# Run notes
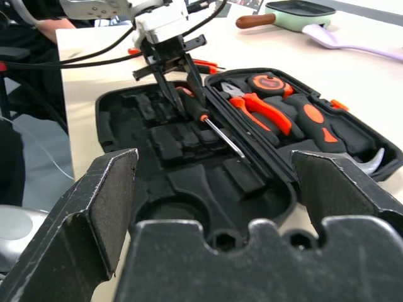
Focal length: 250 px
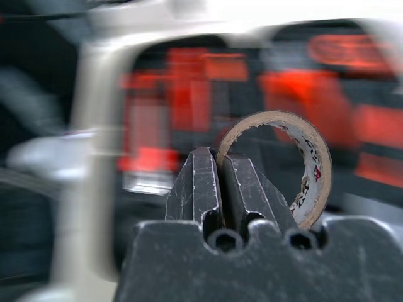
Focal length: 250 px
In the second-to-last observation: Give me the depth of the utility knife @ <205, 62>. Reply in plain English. In camera coordinates, the utility knife @ <205, 62> has a depth of 44.4 cm.
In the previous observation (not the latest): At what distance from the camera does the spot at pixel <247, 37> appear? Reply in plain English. The distance from the camera to the spot at pixel <247, 37> comes out to 67.4 cm.
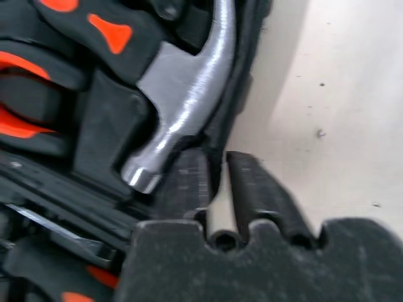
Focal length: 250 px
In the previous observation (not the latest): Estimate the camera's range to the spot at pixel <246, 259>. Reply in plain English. The distance from the camera to the spot at pixel <246, 259> comes out to 4.7 cm.
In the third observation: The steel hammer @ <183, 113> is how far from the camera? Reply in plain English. The range from the camera to the steel hammer @ <183, 113> is 9.7 cm.
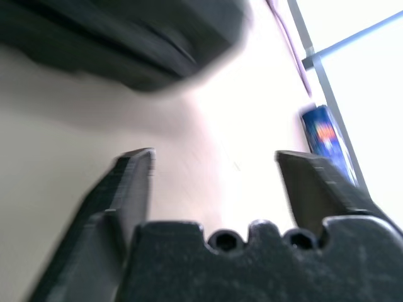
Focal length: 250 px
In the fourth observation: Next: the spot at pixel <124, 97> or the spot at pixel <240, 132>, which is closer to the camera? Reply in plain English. Between the spot at pixel <124, 97> and the spot at pixel <240, 132>, the lens is nearest to the spot at pixel <124, 97>.
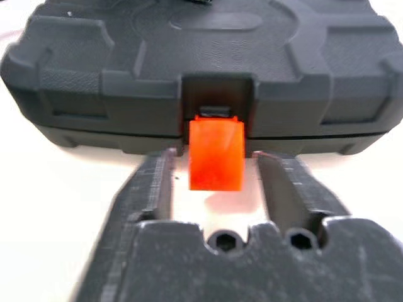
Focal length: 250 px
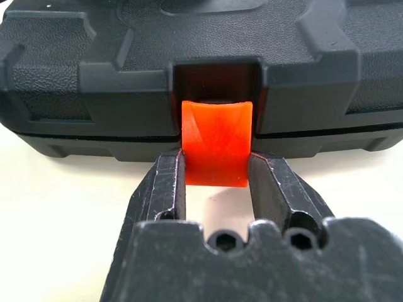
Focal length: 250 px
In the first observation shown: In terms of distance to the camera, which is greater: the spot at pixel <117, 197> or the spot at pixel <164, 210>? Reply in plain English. Comparing the spot at pixel <164, 210> and the spot at pixel <117, 197>, the more distant object is the spot at pixel <164, 210>.
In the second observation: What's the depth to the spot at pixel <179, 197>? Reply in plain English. The spot at pixel <179, 197> is at a depth of 7.0 cm.
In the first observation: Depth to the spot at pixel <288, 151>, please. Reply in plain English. From the lens, the spot at pixel <288, 151> is about 25.6 cm away.
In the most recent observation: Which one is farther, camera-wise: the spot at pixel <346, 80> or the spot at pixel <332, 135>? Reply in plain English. For the spot at pixel <346, 80> versus the spot at pixel <332, 135>, the deeper object is the spot at pixel <332, 135>.
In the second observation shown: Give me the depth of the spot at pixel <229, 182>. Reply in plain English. The camera is separated from the spot at pixel <229, 182> by 7.5 cm.
